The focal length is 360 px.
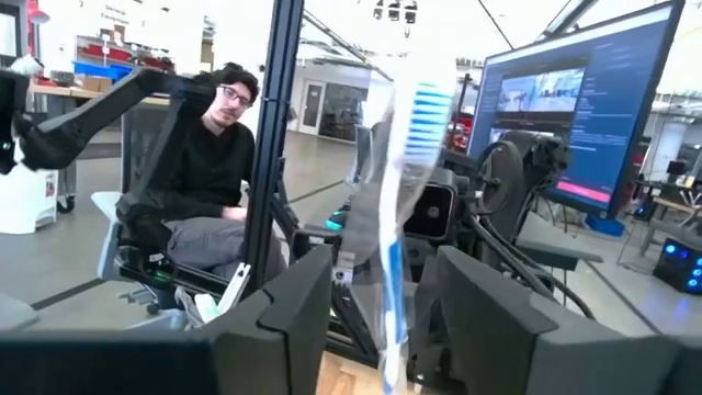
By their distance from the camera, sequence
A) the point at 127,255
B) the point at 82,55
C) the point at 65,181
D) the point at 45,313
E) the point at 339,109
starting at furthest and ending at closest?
the point at 339,109 → the point at 82,55 → the point at 65,181 → the point at 45,313 → the point at 127,255

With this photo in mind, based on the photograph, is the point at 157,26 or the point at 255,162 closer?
the point at 255,162

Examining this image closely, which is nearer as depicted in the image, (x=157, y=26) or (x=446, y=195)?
(x=446, y=195)

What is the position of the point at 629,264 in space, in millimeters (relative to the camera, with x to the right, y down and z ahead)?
(3444, 818, 4355)

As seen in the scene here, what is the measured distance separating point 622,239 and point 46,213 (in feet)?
21.891

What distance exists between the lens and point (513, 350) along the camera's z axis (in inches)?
2.53

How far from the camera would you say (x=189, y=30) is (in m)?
3.893

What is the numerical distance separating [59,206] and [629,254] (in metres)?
6.320

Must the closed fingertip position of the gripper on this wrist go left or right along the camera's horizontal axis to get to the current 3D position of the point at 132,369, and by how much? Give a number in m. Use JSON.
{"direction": "left", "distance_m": 0.033}

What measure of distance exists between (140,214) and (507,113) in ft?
3.494

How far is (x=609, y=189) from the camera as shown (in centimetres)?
73.8

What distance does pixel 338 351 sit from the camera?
58.5 cm

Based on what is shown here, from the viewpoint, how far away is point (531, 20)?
12.846 ft

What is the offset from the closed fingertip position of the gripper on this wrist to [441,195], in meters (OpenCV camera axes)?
(0.054, -0.021, 0.145)

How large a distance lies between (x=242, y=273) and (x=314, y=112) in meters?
4.678

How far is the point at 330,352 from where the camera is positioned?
587 mm

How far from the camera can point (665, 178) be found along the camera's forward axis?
15.004 feet

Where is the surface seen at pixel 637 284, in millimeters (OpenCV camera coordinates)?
(3091, 924, 3789)

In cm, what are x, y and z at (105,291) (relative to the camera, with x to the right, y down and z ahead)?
(-136.5, 51.6, 196.4)

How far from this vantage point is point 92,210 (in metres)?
2.965

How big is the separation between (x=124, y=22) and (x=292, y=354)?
15.314 ft

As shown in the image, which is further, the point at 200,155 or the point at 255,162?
the point at 200,155

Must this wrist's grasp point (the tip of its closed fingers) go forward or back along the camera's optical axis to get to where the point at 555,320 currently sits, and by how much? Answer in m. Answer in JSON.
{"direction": "back", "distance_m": 0.048}

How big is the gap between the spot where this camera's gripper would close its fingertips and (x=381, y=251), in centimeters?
2.8

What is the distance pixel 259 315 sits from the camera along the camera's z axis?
6.3 centimetres

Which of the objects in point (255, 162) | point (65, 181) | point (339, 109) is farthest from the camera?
point (339, 109)

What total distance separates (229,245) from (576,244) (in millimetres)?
1099
